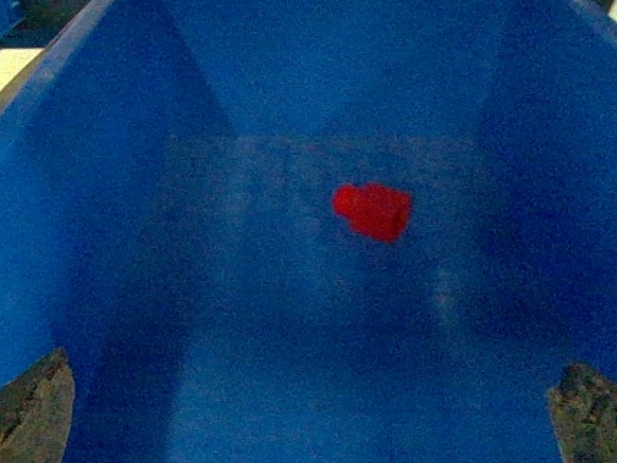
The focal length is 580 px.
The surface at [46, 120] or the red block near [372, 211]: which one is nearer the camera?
surface at [46, 120]
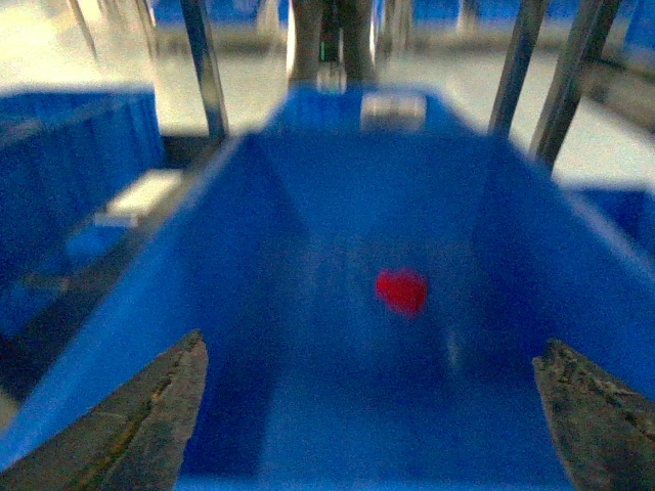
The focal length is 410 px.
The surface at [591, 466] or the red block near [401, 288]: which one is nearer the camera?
surface at [591, 466]
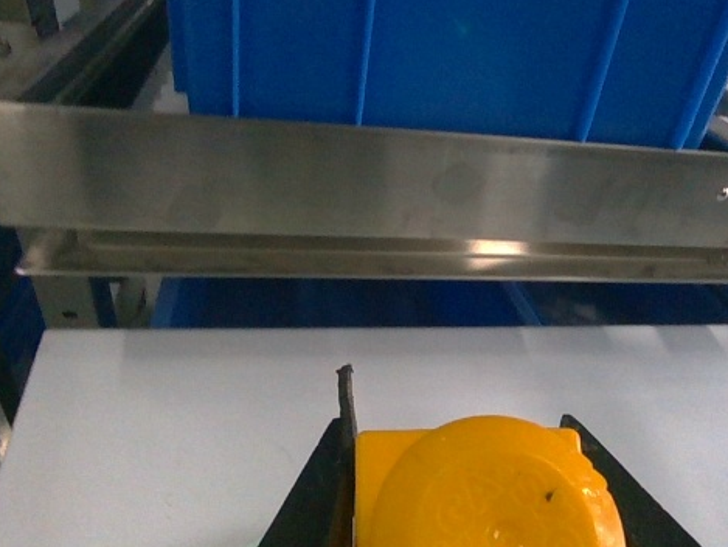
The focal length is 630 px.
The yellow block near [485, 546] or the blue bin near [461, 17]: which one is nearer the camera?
yellow block
